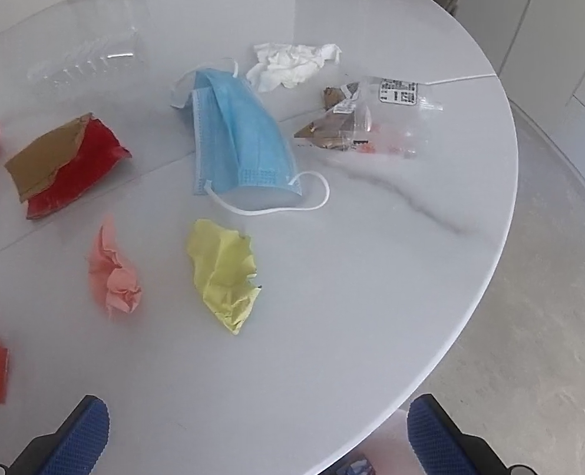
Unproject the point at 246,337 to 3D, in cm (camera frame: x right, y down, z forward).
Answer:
(-2.7, 5.8, 20.6)

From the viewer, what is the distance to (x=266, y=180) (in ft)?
0.807

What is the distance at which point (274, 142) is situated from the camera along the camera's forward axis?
0.832ft

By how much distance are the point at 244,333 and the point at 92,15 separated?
608 millimetres

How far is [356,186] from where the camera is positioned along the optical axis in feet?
0.883

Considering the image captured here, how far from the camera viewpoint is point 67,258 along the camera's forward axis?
228mm

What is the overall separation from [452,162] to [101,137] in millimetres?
294

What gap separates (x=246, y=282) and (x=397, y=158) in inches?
6.69

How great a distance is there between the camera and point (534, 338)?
996 mm

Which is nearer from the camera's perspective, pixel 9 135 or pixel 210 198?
pixel 210 198

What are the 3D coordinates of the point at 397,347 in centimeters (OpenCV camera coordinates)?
(6.5, 6.5, 20.7)

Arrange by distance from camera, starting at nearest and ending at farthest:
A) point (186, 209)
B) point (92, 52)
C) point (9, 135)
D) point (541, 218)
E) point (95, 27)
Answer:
point (186, 209) < point (92, 52) < point (9, 135) < point (95, 27) < point (541, 218)

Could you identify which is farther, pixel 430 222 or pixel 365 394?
pixel 430 222

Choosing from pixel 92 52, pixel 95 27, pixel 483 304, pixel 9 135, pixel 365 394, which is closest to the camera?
pixel 365 394

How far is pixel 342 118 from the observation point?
0.252m

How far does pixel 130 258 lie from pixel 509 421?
112.3cm

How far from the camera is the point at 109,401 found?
0.179 m

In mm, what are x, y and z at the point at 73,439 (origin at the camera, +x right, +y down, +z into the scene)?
(-57, 51, 71)

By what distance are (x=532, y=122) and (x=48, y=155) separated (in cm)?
208.2

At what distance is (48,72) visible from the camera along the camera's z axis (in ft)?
0.899

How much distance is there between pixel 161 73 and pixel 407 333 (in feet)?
1.129

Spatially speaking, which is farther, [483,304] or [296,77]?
[483,304]

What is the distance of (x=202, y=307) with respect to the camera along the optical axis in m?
0.214
